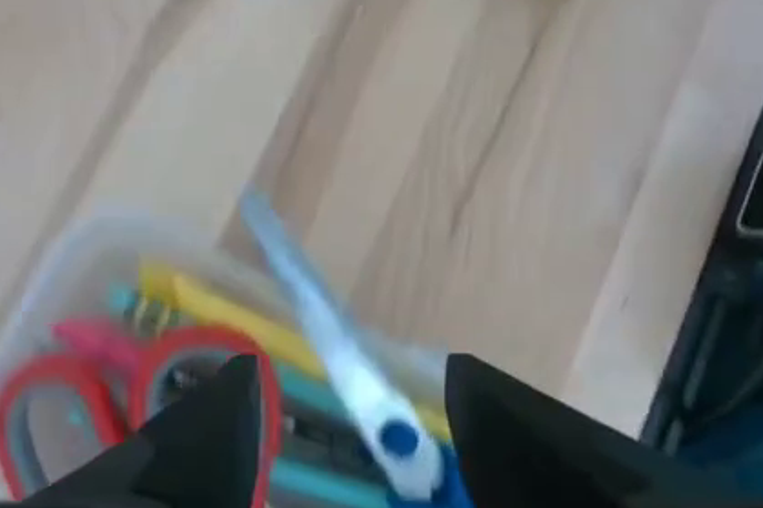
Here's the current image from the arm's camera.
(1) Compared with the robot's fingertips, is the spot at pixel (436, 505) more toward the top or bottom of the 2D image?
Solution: bottom
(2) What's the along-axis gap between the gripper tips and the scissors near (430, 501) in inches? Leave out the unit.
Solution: 1.7
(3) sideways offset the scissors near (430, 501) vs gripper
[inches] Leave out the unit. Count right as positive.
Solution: 1.1
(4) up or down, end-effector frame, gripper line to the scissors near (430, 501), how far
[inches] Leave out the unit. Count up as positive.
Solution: -2.5
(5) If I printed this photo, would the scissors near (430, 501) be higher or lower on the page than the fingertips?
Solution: lower
